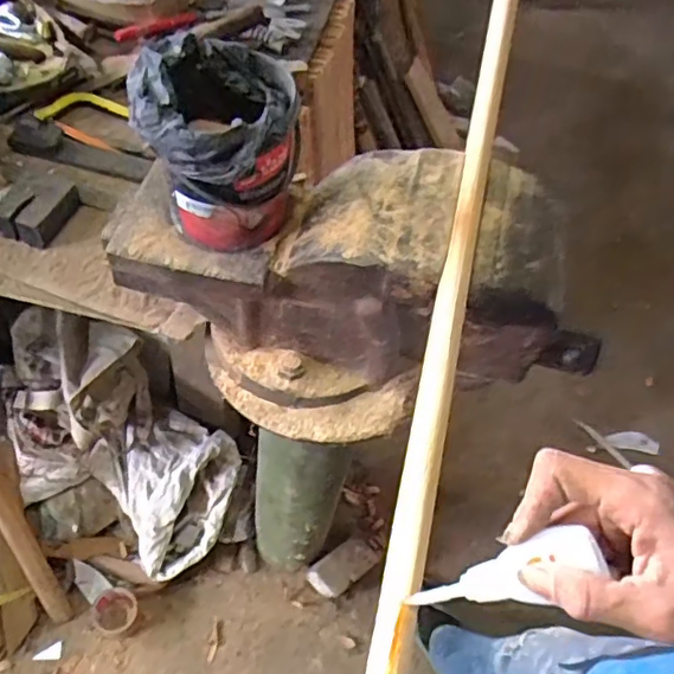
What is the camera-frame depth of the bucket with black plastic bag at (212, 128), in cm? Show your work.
Opposite edges: (215, 38), (215, 251)
Actual span parallel to the image plane ≈ 18.1 cm
Span in the image = 251 - 38 = 213 px
Focal length ≈ 660 px
Depth = focal length · actual span / span in the image = 660 · 18.1 / 213 = 56.1 cm
